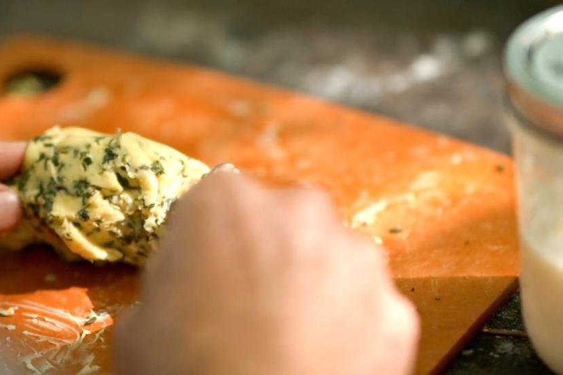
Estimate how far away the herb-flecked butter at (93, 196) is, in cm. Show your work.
Edge pixels: (10, 181), (200, 180)
Actual size ≈ 7.8 cm
Size in the image = √((200 − 10)² + (181 − 180)²) = 190 px
Focal length ≈ 2060 px
Depth = focal length × actual size / size in the image = 2060 × 7.8 / 190 = 84.6 cm
